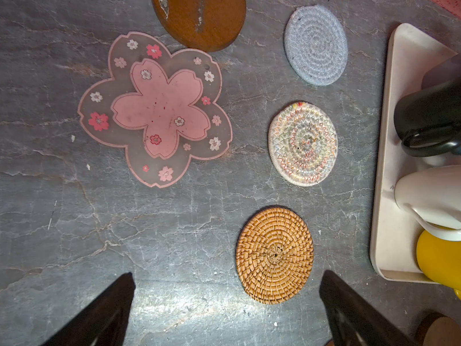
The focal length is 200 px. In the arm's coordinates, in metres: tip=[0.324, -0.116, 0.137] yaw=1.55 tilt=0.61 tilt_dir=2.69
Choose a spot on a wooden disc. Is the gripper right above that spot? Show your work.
Wooden disc: at (203, 23)
Where the gripper would land: (192, 230)
Offset right in the image ≈ 0.007 m
Offset up in the image ≈ 0.217 m
Image right, in the arm's axes = (cos(yaw), sin(yaw)) = (cos(1.55), sin(1.55)) = (0.021, 1.000)
Image up, in the arm's axes = (-sin(yaw), cos(yaw)) = (-1.000, 0.021)
Move = offset right × image right + offset up × image up = 0.007 × (0.021, 1.000) + 0.217 × (-1.000, 0.021) = (-0.217, 0.012) m
New position = tip + move = (0.324, -0.116) + (-0.217, 0.012) = (0.107, -0.104) m
Distance to move = √((-0.217)² + 0.012²) = 0.217 m
Lined up (within 0.02 m)? 0.217 ≥ 0.02, so no
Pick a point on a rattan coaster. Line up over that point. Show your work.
Rattan coaster: at (274, 257)
Where the gripper would land: (192, 230)
Offset right in the image ≈ 0.100 m
Offset up in the image ≈ -0.036 m
Image right, in the arm's axes = (cos(yaw), sin(yaw)) = (cos(1.55), sin(1.55)) = (0.021, 1.000)
Image up, in the arm's axes = (-sin(yaw), cos(yaw)) = (-1.000, 0.021)
Move = offset right × image right + offset up × image up = 0.100 × (0.021, 1.000) + (-0.036) × (-1.000, 0.021) = (0.038, 0.099) m
New position = tip + move = (0.324, -0.116) + (0.038, 0.099) = (0.362, -0.017) m
Distance to move = √(0.038² + 0.099²) = 0.106 m
Lined up to begin with (within 0.02 m)? 0.106 ≥ 0.02, so no
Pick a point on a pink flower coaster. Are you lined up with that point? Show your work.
Pink flower coaster: at (151, 111)
Where the gripper would land: (192, 230)
Offset right in the image ≈ -0.046 m
Offset up in the image ≈ 0.120 m
Image right, in the arm's axes = (cos(yaw), sin(yaw)) = (cos(1.55), sin(1.55)) = (0.021, 1.000)
Image up, in the arm's axes = (-sin(yaw), cos(yaw)) = (-1.000, 0.021)
Move = offset right × image right + offset up × image up = -0.046 × (0.021, 1.000) + 0.120 × (-1.000, 0.021) = (-0.121, -0.043) m
New position = tip + move = (0.324, -0.116) + (-0.121, -0.043) = (0.203, -0.159) m
Distance to move = √((-0.121)² + (-0.043)²) = 0.128 m
Lined up (within 0.02 m)? 0.128 ≥ 0.02, so no
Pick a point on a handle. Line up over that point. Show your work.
Handle: at (447, 143)
Where the gripper would land: (192, 230)
Offset right in the image ≈ 0.304 m
Offset up in the image ≈ 0.095 m
Image right, in the arm's axes = (cos(yaw), sin(yaw)) = (cos(1.55), sin(1.55)) = (0.021, 1.000)
Image up, in the arm's axes = (-sin(yaw), cos(yaw)) = (-1.000, 0.021)
Move = offset right × image right + offset up × image up = 0.304 × (0.021, 1.000) + 0.095 × (-1.000, 0.021) = (-0.089, 0.306) m
New position = tip + move = (0.324, -0.116) + (-0.089, 0.306) = (0.235, 0.190) m
Distance to move = √((-0.089)² + 0.306²) = 0.319 m
Lined up to begin with (within 0.02 m)? 0.319 ≥ 0.02, so no
